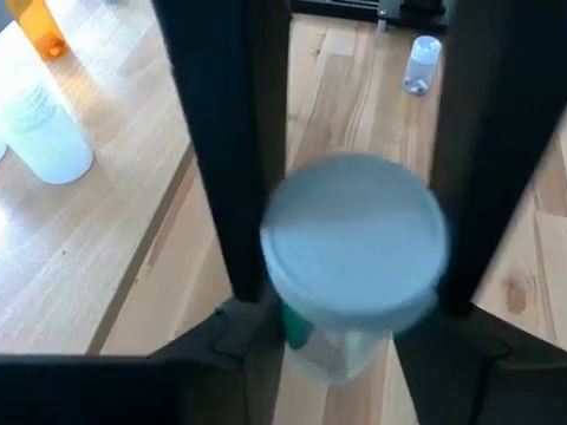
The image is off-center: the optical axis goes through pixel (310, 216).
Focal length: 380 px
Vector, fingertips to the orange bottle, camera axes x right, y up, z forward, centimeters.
[-21.1, 15.3, 17.1]
